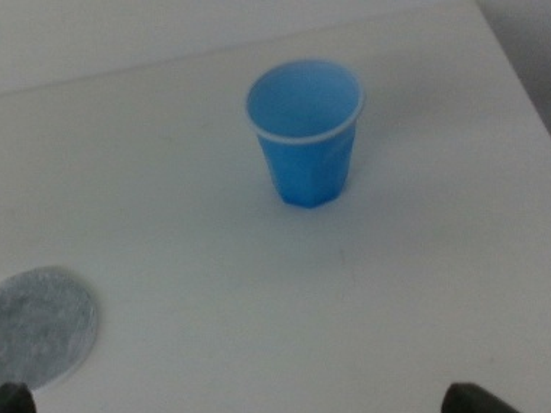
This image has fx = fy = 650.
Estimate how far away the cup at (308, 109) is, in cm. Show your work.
True size: about 8.6 cm
Edge pixels: (290, 62), (339, 191)
Size in pixels = sqrt((339 - 290)^2 + (191 - 62)^2) = 138 px
Depth = focal length * true size / size in pixels = 650 * 8.6 / 138 = 40.5 cm
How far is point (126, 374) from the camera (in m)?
0.387
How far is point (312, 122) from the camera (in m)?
0.410
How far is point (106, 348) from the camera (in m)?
0.400
